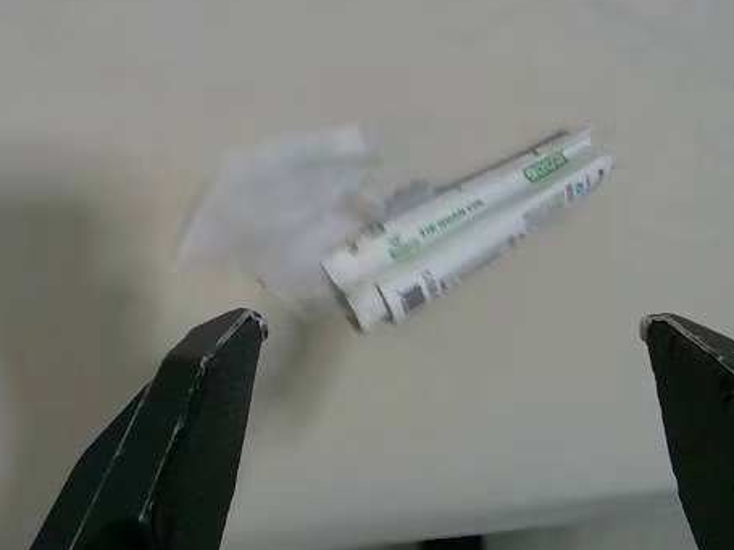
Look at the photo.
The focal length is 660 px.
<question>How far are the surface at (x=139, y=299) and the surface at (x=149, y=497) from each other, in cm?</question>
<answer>21.4</answer>
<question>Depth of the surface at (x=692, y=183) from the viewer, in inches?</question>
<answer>14.2</answer>
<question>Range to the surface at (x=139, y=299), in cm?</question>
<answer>27.3</answer>
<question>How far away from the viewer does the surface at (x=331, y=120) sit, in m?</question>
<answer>0.308</answer>
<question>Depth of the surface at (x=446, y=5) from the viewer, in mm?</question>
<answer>341</answer>
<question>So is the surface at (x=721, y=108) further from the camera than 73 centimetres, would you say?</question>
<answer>No</answer>
